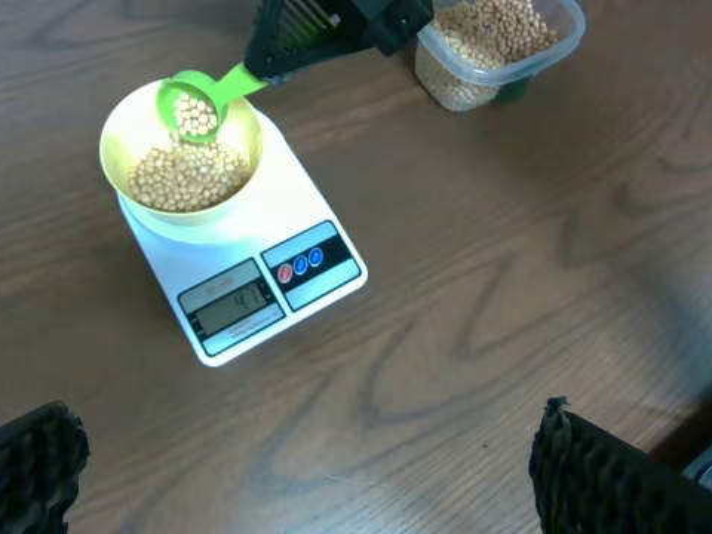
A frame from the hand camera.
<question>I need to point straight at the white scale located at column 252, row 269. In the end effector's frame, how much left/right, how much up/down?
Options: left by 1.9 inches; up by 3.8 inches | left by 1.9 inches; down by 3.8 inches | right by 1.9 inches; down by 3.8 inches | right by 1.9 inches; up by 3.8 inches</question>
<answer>left by 1.9 inches; down by 3.8 inches</answer>
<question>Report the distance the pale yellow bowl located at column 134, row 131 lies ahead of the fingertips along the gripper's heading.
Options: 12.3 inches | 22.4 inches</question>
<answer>12.3 inches</answer>
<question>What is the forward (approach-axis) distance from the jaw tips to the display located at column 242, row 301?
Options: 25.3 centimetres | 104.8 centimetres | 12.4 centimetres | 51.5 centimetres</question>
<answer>25.3 centimetres</answer>
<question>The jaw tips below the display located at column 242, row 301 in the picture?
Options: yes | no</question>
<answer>yes</answer>
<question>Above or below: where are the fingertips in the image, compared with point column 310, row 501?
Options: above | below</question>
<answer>above</answer>
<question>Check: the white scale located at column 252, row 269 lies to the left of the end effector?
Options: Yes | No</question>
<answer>Yes</answer>
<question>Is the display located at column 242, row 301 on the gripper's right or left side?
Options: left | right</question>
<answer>left</answer>
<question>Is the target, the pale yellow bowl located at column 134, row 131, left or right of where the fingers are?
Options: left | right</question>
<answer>left</answer>
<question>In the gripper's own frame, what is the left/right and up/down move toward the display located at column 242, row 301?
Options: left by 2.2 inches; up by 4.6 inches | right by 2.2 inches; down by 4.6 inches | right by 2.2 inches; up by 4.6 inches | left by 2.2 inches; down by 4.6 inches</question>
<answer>left by 2.2 inches; down by 4.6 inches</answer>
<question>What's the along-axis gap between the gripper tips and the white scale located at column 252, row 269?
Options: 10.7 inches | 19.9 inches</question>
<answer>10.7 inches</answer>
